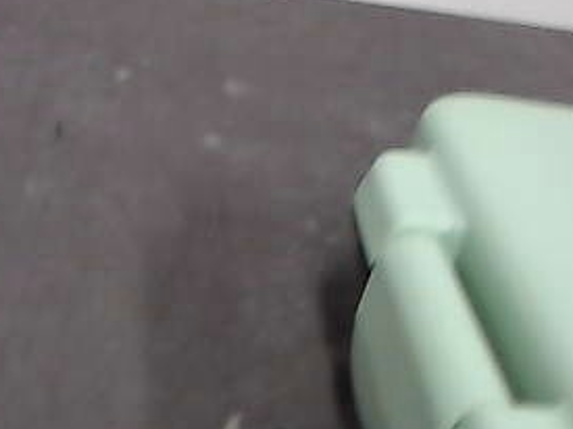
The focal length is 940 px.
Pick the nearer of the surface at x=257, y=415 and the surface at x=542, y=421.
From the camera's viewpoint, the closer of the surface at x=257, y=415 and the surface at x=542, y=421 is the surface at x=542, y=421.
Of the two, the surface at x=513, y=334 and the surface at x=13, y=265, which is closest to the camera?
For the surface at x=513, y=334 versus the surface at x=13, y=265, closer to the camera is the surface at x=513, y=334.
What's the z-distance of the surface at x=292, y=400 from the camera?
The image puts the surface at x=292, y=400 at a depth of 31.9 centimeters.
